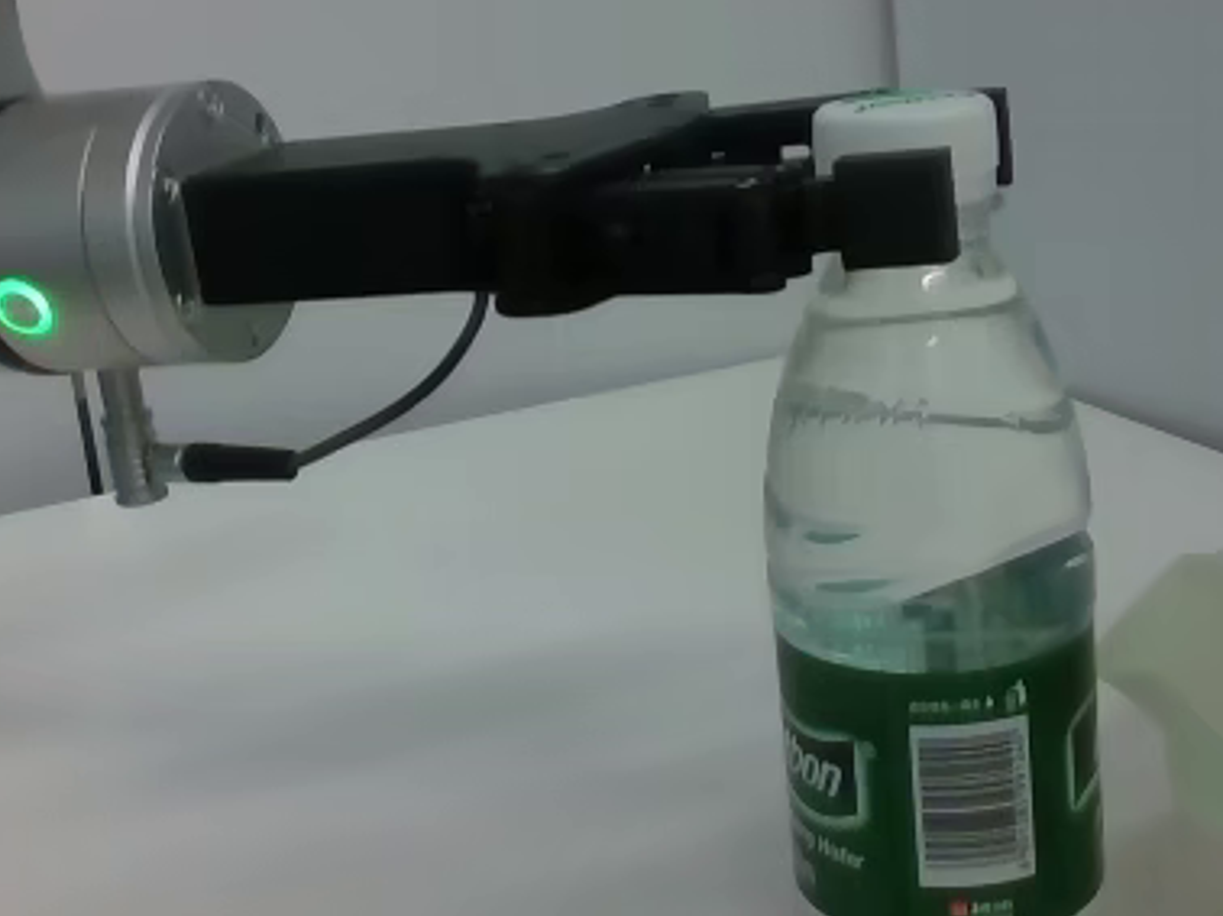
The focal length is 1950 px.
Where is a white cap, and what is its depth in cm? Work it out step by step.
Position in the image: (884, 121)
Edges: (813, 147), (998, 147)
Apparent span = 998 - 813 = 185 px
True span ≈ 3.1 cm
Distance from the camera = focal length · true span / apparent span = 1950 · 3.1 / 185 = 32.7 cm
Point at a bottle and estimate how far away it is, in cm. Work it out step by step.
Position in the image: (926, 474)
Edges: (772, 588), (1092, 572)
Apparent span = √((1092 - 772)² + (588 - 572)²) = 320 px
True span ≈ 5.7 cm
Distance from the camera = focal length · true span / apparent span = 1950 · 5.7 / 320 = 34.7 cm
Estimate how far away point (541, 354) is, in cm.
84.1
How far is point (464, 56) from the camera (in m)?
0.797
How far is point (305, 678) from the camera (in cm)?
56.6
